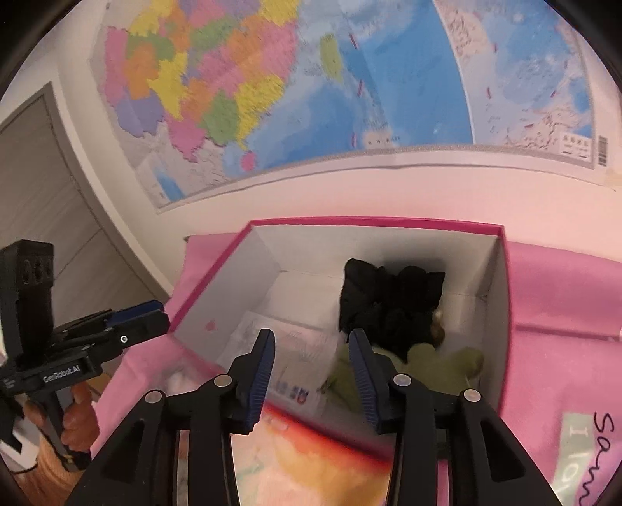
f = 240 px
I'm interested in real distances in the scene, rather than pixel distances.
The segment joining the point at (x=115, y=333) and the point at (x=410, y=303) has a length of 24 centimetres.
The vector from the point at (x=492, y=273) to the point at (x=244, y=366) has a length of 21 centimetres.
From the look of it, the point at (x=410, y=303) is 21 centimetres from the camera.
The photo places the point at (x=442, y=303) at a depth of 22 centimetres.
